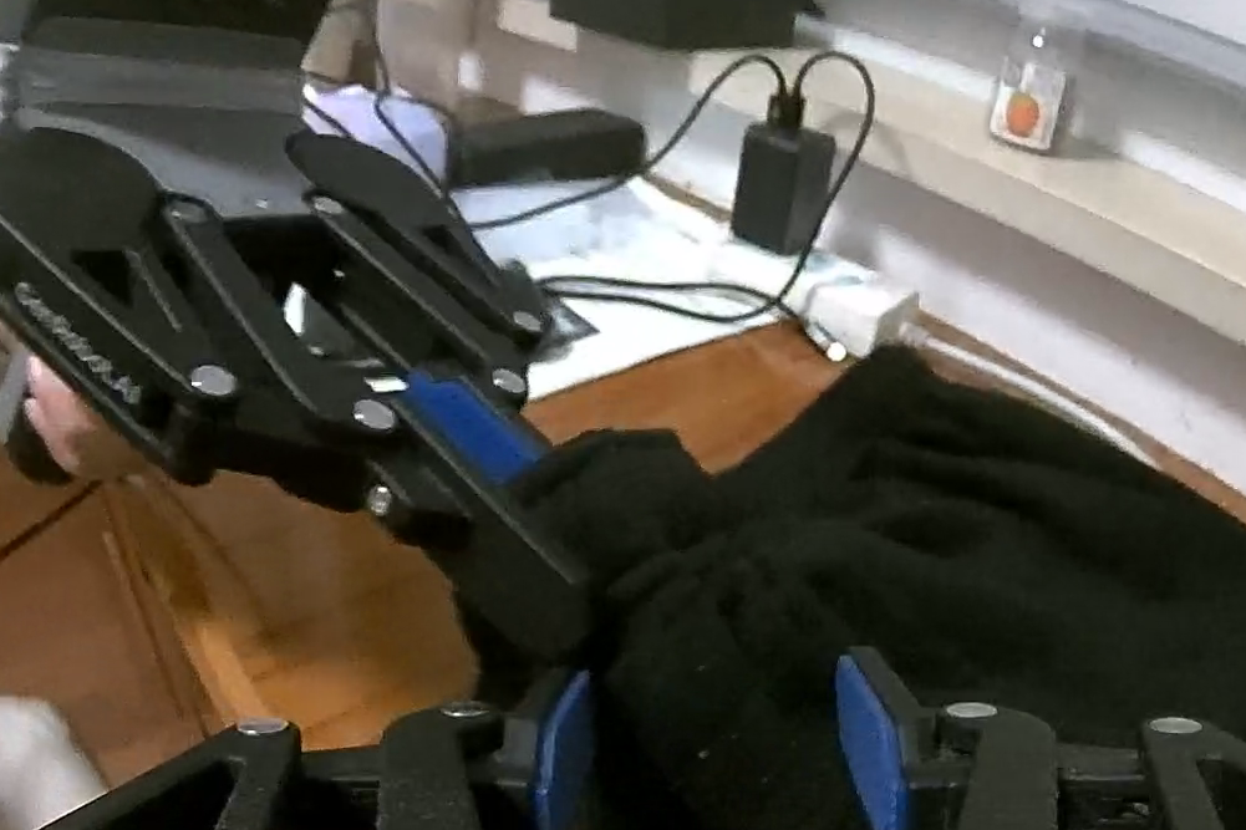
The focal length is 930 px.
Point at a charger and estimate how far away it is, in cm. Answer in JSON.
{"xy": [782, 183], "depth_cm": 47.9}
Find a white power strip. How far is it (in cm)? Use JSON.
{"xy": [863, 314], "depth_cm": 46.3}
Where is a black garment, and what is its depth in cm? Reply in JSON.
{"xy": [1074, 563], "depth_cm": 33.3}
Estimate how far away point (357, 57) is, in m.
0.70
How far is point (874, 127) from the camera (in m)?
0.47
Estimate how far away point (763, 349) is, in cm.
46.9
